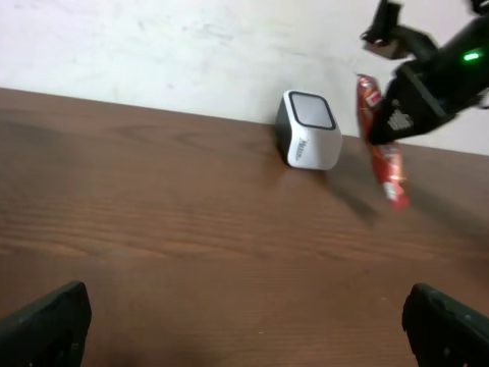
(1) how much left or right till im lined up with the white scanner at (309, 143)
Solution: Right by 9.4 cm.
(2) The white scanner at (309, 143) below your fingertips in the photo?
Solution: No.
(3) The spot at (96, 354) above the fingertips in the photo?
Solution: No.
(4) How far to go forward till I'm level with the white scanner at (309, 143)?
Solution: 39.6 cm.
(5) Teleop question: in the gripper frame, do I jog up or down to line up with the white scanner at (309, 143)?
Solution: Down.
